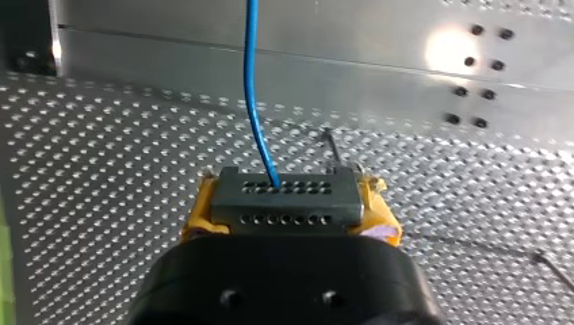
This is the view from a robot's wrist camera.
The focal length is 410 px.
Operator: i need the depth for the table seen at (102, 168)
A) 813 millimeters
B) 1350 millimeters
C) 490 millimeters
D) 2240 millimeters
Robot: C
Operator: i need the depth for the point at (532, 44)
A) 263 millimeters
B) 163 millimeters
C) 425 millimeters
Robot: C
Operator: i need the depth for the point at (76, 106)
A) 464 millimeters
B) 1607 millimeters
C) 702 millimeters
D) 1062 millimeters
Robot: A
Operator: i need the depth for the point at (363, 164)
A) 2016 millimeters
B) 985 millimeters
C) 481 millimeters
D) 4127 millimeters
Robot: C
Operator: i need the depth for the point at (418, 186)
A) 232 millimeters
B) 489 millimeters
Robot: B
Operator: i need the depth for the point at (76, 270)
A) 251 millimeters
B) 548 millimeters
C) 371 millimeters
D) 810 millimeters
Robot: B
